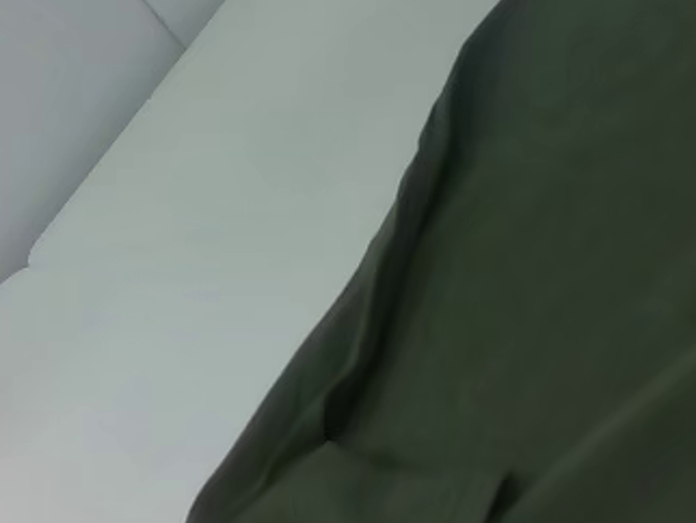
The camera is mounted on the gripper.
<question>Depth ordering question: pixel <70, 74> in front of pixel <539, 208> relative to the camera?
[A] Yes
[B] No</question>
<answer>[B] No</answer>
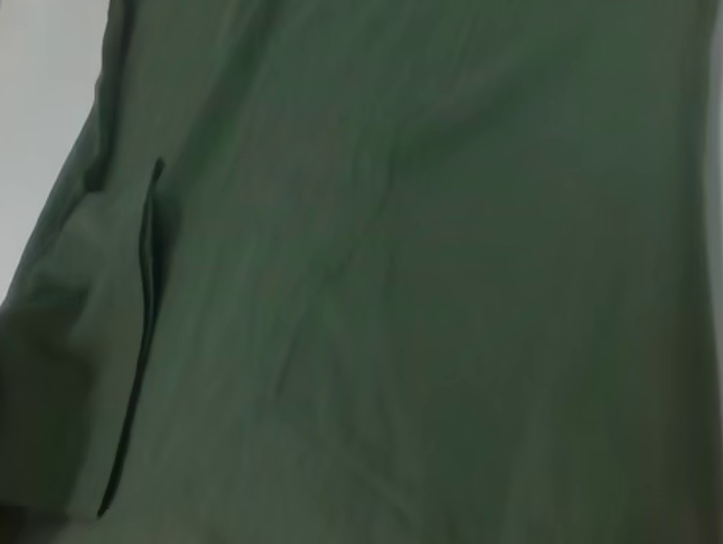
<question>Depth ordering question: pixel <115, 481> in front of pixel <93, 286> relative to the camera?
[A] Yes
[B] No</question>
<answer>[A] Yes</answer>
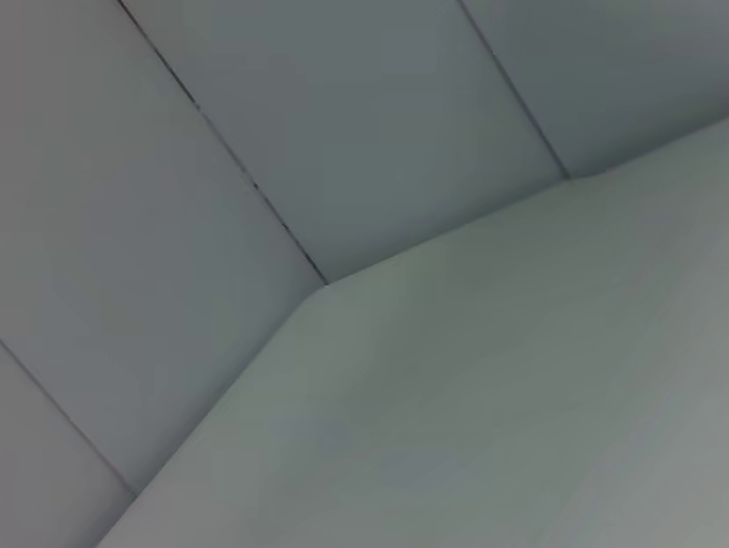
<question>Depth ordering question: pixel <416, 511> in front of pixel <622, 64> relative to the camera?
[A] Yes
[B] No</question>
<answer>[A] Yes</answer>
